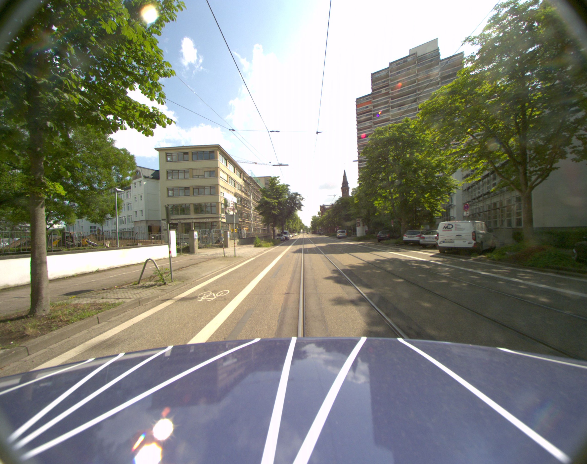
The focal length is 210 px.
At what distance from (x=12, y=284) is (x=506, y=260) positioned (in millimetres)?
18012

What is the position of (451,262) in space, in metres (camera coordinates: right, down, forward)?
(7.76, 1.40, 10.20)

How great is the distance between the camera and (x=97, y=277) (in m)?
8.49

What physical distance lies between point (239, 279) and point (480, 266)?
1035 centimetres

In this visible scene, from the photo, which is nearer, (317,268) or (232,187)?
(317,268)

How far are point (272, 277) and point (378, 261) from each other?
599 cm

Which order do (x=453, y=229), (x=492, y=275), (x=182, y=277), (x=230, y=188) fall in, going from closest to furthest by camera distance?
1. (x=492, y=275)
2. (x=182, y=277)
3. (x=453, y=229)
4. (x=230, y=188)

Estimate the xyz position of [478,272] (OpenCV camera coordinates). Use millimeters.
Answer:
(6849, 1423, 7692)

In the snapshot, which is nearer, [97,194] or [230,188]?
[97,194]

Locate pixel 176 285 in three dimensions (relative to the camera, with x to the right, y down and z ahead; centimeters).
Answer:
(-419, 180, 731)

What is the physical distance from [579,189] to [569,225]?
8.57ft

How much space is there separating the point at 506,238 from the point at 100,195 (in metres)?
33.5

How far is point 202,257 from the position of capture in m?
15.2

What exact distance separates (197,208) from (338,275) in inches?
2113

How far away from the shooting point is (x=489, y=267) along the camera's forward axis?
8.77 meters

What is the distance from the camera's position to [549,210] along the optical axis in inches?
616

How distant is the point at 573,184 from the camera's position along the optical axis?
1506 cm

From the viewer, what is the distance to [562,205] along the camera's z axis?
604 inches

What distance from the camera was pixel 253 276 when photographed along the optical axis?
8165mm

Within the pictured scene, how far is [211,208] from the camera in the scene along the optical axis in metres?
54.3

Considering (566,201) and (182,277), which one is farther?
(566,201)

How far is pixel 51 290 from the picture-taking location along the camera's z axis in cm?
672

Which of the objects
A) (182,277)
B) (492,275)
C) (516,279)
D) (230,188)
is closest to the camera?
(516,279)
